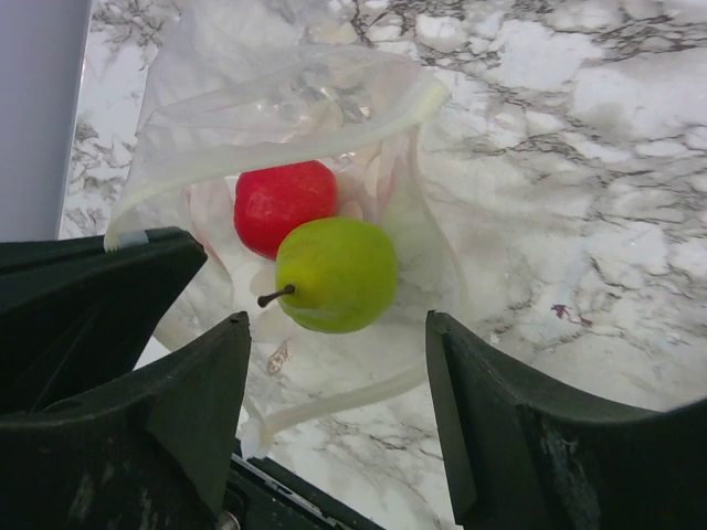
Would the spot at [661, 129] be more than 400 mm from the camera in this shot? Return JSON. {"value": false}
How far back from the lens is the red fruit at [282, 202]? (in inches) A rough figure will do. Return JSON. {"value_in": 11}
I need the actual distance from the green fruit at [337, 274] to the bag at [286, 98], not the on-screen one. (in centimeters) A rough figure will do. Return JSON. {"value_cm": 19}
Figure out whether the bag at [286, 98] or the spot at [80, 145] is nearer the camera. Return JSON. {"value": "bag at [286, 98]"}
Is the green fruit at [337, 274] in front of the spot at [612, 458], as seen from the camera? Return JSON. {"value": false}
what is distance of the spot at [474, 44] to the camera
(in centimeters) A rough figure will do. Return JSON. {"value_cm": 29}
